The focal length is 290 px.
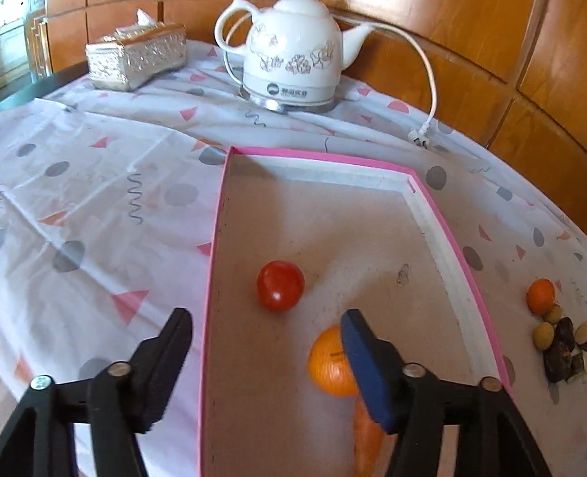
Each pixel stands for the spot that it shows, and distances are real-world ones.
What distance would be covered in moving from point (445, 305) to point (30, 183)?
1.369 ft

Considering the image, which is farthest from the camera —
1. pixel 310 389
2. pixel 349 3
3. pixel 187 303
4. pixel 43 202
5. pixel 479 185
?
pixel 349 3

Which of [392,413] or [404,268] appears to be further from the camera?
[404,268]

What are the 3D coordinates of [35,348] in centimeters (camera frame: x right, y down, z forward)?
(-16.6, 7.4, 11.8)

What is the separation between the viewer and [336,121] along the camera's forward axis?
35.2 centimetres

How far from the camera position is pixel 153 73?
1.310 feet

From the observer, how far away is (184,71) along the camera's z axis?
44.2 centimetres

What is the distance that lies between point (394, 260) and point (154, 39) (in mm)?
493

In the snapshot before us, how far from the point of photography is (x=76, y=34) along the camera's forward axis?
57.3 cm

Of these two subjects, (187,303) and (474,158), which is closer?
(187,303)

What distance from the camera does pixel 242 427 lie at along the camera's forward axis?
0.406 feet

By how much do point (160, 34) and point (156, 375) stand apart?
20.72 inches

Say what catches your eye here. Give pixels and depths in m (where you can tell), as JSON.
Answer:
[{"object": "red tomato", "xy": [280, 285], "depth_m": 0.163}, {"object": "carrot", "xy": [366, 448], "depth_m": 0.115}, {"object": "pink-rimmed tray", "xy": [219, 239]}, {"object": "tablecloth", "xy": [83, 192], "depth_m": 0.210}, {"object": "orange", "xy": [331, 367], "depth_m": 0.129}, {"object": "tissue box", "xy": [136, 53], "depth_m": 0.339}]

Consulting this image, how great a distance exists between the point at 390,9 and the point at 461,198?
0.331 meters

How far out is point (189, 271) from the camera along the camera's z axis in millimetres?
183

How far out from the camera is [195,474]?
10.3 cm

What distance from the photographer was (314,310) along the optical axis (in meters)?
0.180

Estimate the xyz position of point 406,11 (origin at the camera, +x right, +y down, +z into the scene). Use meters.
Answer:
(0.199, -0.370, 0.332)
